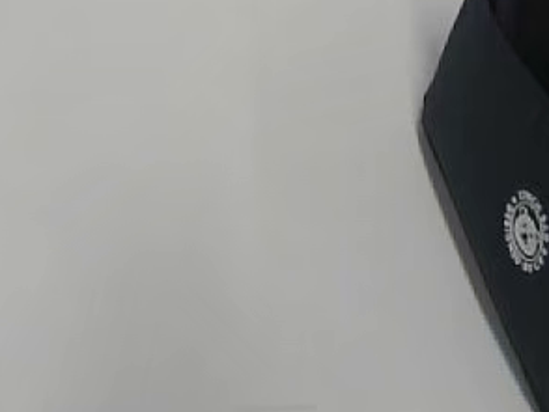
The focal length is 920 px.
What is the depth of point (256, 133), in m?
0.522
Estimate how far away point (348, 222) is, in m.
0.465
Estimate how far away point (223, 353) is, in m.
0.407
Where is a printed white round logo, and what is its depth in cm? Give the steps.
Position in the image: (531, 235)
Endpoints: (527, 191), (527, 273)
Size in the image = 273 - 191 = 82 px
True size ~ 3.4 cm
Distance from the camera = focal length * true size / size in the image = 920 * 3.4 / 82 = 38.1 cm
